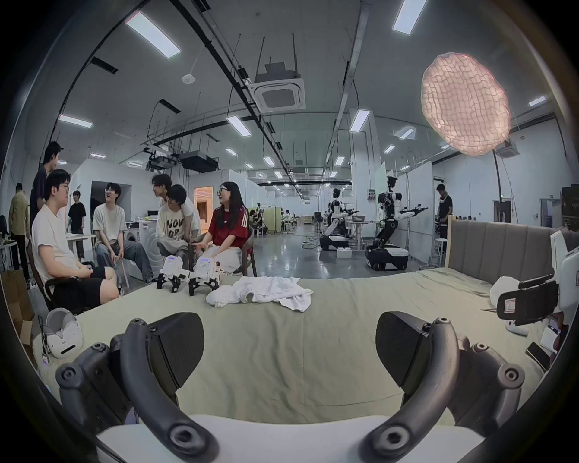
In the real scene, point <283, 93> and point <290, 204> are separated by 5.37 metres, point to point.
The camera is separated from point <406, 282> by 0.80 metres.
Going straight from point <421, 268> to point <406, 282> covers 2.07 metres.
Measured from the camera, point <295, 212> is 7.77 metres away.
